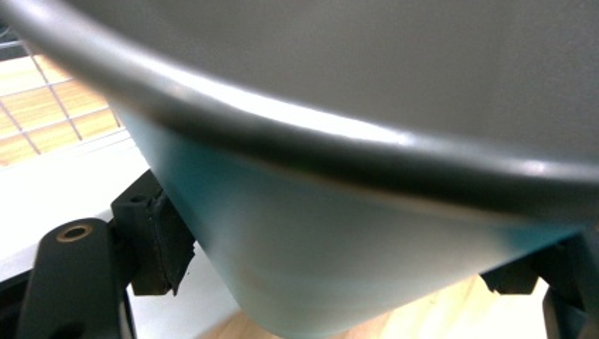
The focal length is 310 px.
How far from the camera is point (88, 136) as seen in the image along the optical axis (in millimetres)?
225

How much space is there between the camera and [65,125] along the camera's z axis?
229 millimetres

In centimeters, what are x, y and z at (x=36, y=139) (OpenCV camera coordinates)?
(-18.8, -2.2, 21.6)

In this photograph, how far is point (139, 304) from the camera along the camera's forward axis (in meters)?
0.153

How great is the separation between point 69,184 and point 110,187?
24mm

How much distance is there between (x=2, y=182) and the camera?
0.186 meters

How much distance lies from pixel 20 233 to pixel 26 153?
0.228 feet

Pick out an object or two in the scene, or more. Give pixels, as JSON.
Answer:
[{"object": "bowl", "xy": [339, 233]}]

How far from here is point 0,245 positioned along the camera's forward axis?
163 millimetres

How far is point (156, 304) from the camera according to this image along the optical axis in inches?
6.08

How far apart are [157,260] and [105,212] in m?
0.136

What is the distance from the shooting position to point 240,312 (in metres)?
0.163

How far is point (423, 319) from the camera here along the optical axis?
17.6cm

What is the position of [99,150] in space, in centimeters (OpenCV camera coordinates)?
(-14.0, -1.4, 21.3)

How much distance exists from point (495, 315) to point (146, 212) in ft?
0.674
